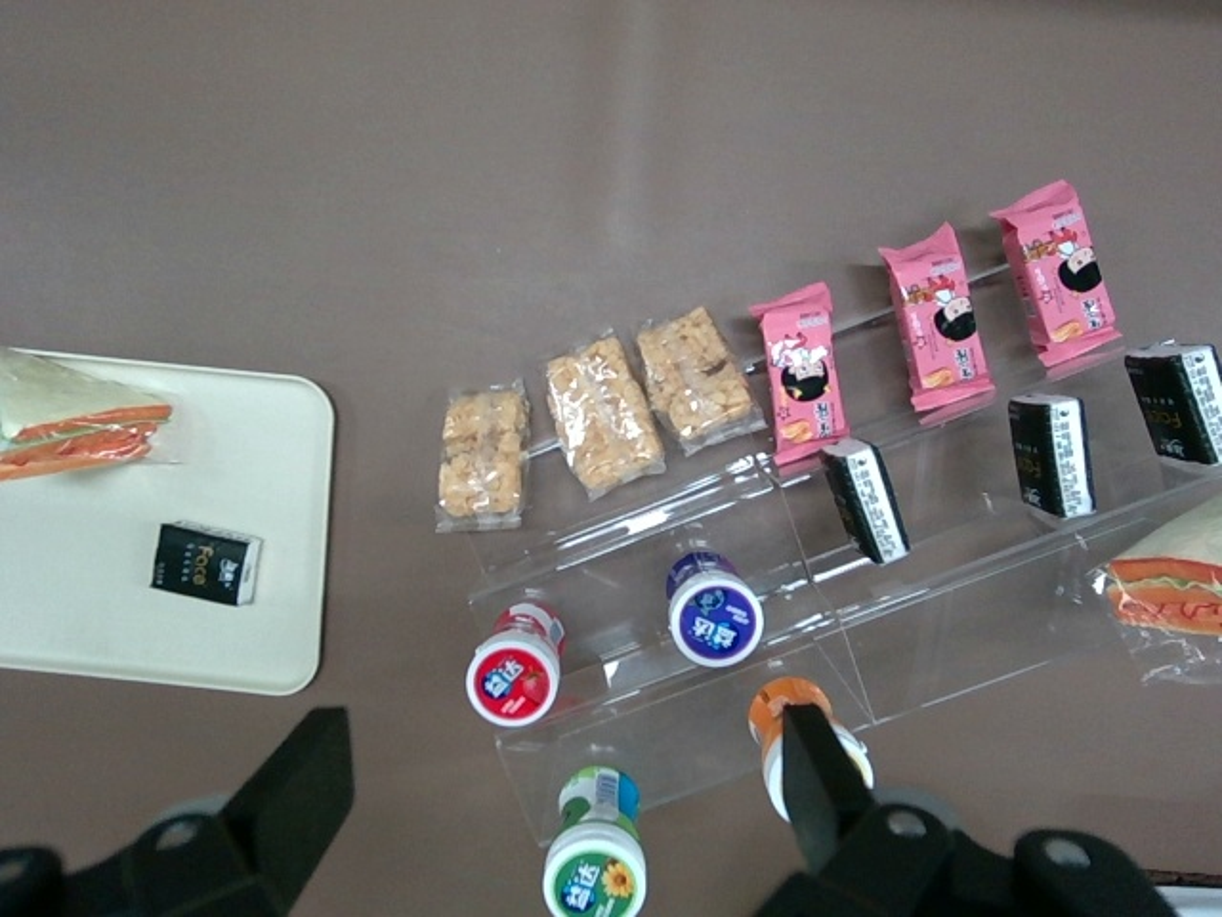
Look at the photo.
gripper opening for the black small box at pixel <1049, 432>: 43 millimeters.
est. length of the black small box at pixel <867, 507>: 83 millimeters.
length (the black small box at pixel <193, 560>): 79 millimeters.
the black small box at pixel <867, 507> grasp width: 35 millimeters.
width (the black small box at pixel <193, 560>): 55 millimeters.
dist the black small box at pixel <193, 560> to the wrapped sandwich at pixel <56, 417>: 141 millimeters.
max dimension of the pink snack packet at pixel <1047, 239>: 120 millimeters.
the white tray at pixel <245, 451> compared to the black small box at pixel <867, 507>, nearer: The black small box.
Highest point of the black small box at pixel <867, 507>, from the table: 142 millimeters.
